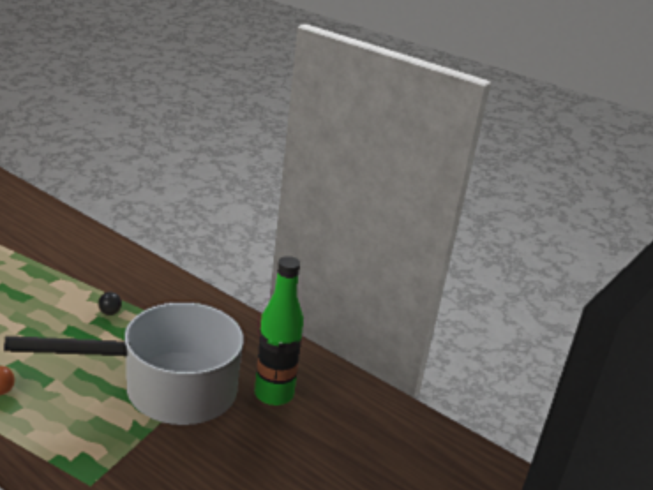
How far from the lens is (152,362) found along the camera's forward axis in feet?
4.32

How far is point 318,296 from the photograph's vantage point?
9.172 ft

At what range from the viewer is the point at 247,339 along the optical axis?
1.41m

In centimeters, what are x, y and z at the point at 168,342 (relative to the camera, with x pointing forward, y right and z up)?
(133.0, -24.5, -15.3)

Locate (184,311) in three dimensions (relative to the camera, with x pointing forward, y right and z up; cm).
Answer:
(130.9, -21.7, -10.1)

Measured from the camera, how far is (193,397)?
3.899 feet

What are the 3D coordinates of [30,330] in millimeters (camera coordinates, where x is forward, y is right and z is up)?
(1350, -474, -138)

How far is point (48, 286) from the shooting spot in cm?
146.2

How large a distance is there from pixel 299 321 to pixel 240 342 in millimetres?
93

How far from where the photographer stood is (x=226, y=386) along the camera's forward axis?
4.004ft

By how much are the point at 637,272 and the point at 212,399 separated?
786 mm

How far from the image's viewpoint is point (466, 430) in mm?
1282

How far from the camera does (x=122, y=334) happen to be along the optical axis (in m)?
1.37

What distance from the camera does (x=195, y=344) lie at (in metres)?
1.34
